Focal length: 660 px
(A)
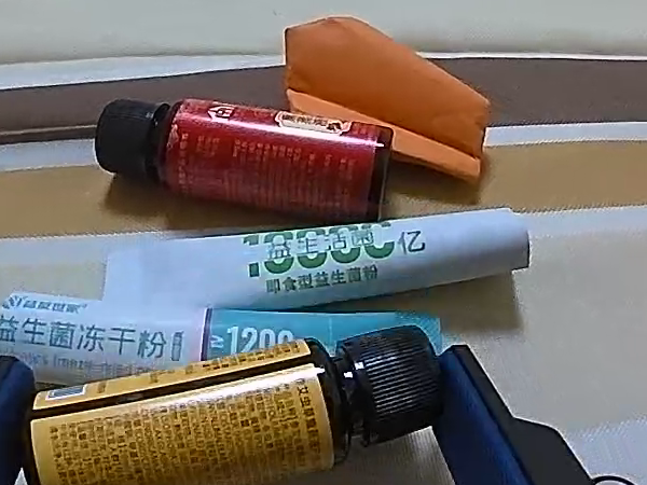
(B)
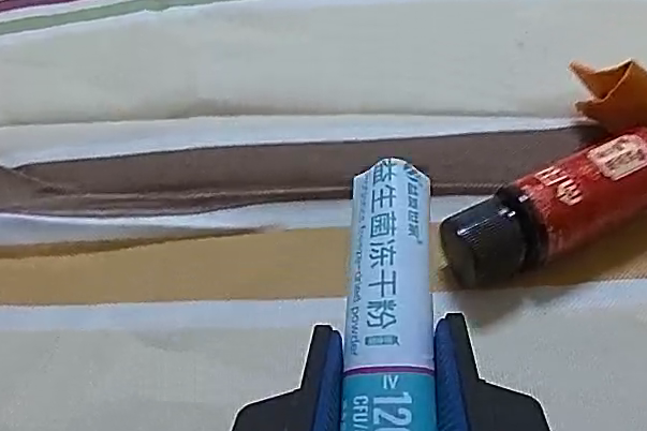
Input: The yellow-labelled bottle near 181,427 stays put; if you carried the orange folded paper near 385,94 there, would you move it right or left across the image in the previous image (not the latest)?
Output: left
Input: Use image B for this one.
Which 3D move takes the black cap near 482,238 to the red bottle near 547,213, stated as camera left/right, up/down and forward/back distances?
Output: right: 17mm; up: 6mm; forward: 0mm
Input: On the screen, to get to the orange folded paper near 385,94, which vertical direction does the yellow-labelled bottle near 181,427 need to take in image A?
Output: up
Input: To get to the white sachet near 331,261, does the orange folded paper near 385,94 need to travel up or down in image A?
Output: down
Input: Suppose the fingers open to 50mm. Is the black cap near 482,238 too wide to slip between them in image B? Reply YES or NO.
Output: NO
